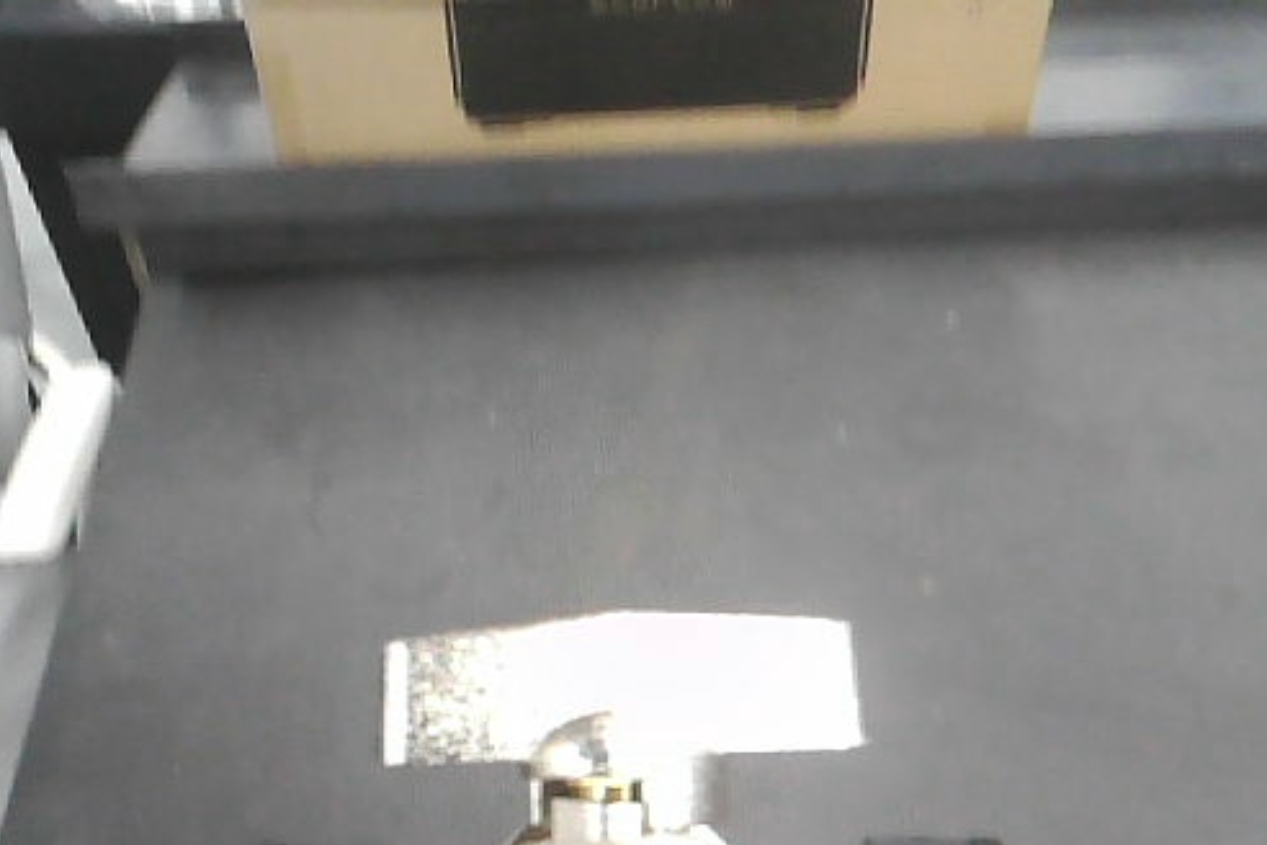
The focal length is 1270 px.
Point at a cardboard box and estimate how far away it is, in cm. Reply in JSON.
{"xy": [369, 78], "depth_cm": 72.5}
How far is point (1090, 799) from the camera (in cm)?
55.1
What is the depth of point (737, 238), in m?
0.799
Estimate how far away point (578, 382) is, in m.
0.738
